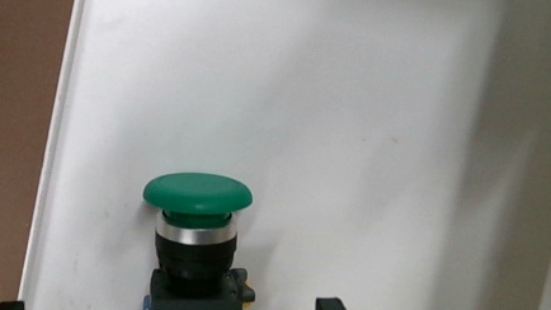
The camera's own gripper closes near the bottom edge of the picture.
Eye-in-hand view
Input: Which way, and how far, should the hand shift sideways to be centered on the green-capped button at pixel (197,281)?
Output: 1cm to the right
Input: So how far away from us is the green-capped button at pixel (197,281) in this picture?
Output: around 17cm
